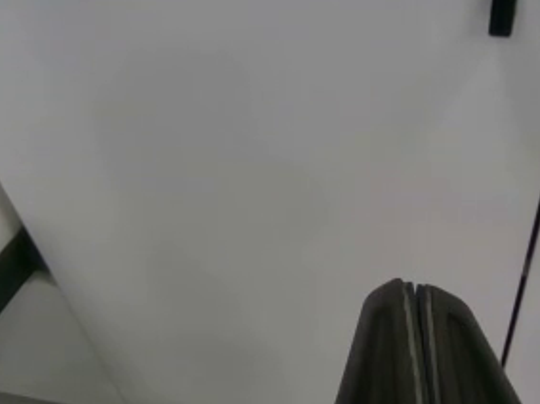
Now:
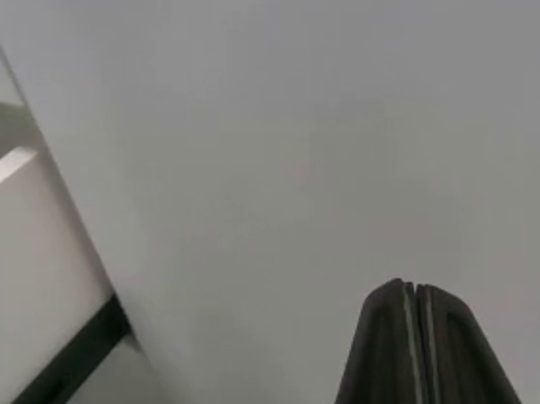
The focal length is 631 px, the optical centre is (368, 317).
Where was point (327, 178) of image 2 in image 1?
[183, 65]
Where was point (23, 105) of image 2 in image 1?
out of view
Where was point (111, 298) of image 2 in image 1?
[20, 231]
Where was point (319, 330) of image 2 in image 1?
[205, 220]
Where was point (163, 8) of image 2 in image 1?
out of view
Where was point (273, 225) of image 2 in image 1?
[148, 121]
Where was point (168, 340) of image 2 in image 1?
[77, 264]
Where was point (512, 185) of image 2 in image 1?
[321, 45]
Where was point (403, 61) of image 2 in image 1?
out of view
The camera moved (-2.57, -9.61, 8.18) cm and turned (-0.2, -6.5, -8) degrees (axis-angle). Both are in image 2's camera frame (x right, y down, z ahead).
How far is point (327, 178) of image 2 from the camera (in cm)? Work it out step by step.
In image 1: (183, 65)
Lens distortion: small
Corrected for the turn = (183, 65) rotated by (0.2, 6.5, 8) degrees = (294, 50)
Disparity in y = 50 - 178 = -128 px
Pixels from centre = 50 - 317 = -267 px
Depth = (focal length * move down - pixels from centre * move ahead) / disparity = (631 * (-9.61) - (-267) * 8.18) / (-128) = (-6063.91 - (-2184.06)) / (-128) = -3879.85 / (-128) = 30.3 cm
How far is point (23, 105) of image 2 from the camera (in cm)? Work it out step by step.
In image 1: out of view, so can't triangulate
Depth ~ 34.5 cm
